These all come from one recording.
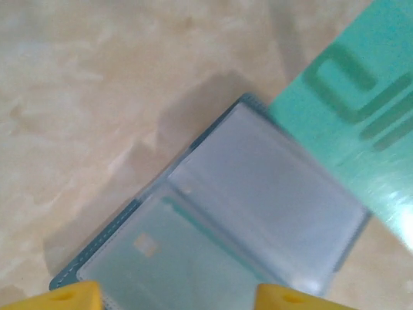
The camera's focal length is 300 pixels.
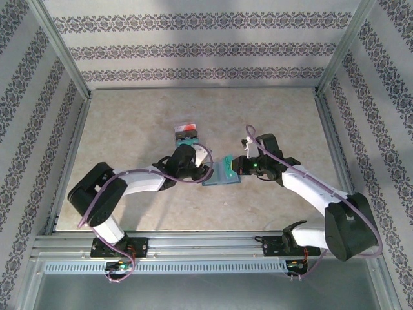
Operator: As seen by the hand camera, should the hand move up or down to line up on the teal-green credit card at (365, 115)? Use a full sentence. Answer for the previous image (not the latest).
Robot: Per the wrist feed, pointing the jaws at the teal-green credit card at (365, 115) needs a move up.
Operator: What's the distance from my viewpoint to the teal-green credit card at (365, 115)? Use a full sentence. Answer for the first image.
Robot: The distance from the camera to the teal-green credit card at (365, 115) is 8.9 cm.
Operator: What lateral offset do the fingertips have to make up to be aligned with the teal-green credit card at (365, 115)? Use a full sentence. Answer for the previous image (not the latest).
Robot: With respect to the gripper tips, the lateral displacement of the teal-green credit card at (365, 115) is 5.6 cm right.
